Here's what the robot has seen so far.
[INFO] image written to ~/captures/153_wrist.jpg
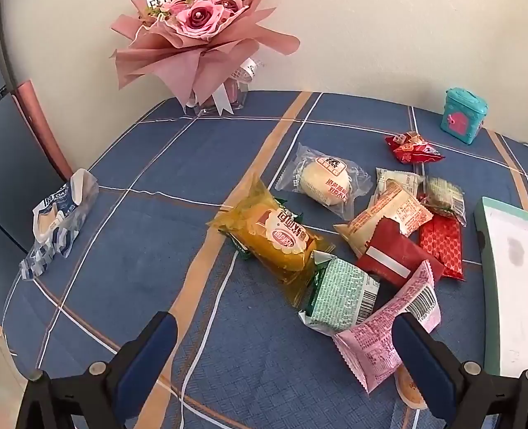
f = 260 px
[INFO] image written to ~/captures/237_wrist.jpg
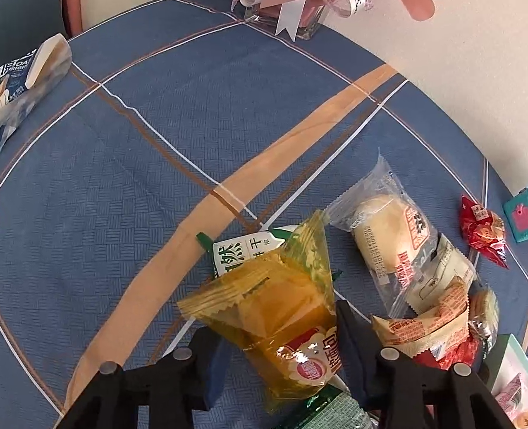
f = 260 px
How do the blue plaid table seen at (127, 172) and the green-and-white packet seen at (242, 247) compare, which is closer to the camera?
green-and-white packet
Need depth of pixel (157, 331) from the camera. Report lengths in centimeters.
13.5
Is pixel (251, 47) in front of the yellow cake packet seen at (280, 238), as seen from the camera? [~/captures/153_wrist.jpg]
no
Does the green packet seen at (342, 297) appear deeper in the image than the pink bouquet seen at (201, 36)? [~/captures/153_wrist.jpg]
no
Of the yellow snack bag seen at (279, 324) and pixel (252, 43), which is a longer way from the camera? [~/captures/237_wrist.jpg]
pixel (252, 43)
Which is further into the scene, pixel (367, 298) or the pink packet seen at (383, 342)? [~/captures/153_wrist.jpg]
pixel (367, 298)
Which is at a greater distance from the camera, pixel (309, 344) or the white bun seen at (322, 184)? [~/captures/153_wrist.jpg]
white bun seen at (322, 184)
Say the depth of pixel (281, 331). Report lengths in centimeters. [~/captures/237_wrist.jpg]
8.9
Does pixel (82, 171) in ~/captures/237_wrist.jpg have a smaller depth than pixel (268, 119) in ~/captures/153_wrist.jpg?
yes
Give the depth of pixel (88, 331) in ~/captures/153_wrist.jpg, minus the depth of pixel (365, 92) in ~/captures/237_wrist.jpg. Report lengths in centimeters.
-5.1
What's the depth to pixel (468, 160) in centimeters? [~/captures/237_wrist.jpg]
28.4
